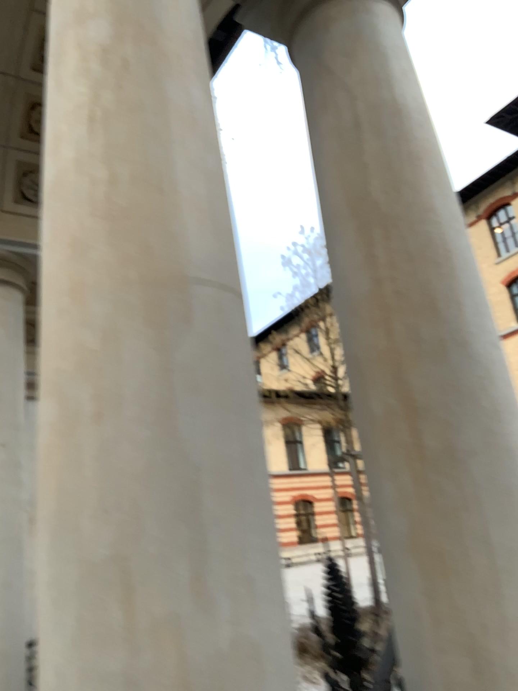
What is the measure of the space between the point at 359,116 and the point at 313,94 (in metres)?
0.21

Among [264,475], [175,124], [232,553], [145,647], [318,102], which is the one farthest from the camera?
[318,102]

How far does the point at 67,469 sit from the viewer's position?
34.1 inches

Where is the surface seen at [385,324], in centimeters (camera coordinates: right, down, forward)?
(30, -3, 138)

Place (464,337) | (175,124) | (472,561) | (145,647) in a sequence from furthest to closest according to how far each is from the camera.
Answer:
(464,337) → (472,561) → (175,124) → (145,647)

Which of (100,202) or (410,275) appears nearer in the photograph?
(100,202)

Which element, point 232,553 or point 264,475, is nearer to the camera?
point 232,553

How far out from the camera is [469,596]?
1143 mm

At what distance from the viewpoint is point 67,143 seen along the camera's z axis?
108 centimetres

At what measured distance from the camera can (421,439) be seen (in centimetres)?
126

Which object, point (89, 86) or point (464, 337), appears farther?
point (464, 337)

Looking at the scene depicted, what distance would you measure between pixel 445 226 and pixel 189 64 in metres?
0.71

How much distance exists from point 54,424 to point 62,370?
86 millimetres

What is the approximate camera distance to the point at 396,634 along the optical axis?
1.27 m

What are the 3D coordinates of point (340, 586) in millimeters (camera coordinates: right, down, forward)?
(156, 470, 1101)

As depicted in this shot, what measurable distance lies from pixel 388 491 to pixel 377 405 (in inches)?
7.7

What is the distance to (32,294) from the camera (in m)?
3.31

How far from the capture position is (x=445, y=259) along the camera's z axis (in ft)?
4.58

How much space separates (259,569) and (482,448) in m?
0.61

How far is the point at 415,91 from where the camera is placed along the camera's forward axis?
1.61 metres

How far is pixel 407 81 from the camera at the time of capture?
1.61 metres

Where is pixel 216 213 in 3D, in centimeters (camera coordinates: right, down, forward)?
(-8, -23, 106)

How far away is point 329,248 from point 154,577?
3.33ft
